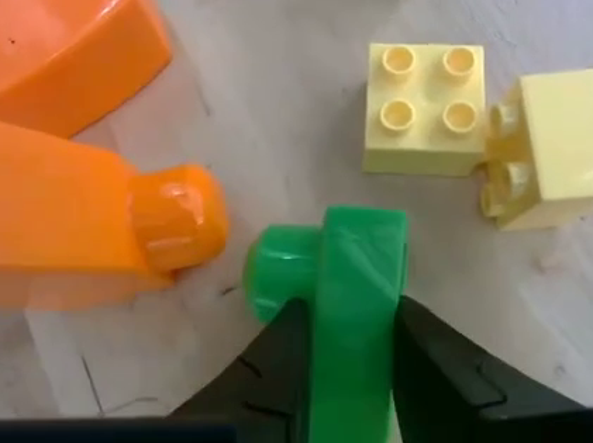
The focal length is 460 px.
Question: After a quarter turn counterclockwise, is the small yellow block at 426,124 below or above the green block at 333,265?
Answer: above

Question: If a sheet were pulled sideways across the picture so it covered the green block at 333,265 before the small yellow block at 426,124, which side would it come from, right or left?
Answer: left

